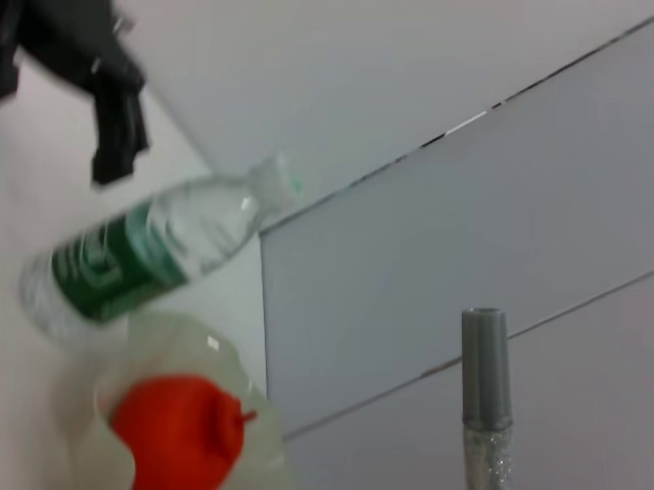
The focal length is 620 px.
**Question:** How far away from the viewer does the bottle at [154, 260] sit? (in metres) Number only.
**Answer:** 0.358

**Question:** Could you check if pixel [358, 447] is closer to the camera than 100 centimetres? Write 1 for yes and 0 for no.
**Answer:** 1

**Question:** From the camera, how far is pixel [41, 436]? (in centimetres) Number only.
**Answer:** 33.9

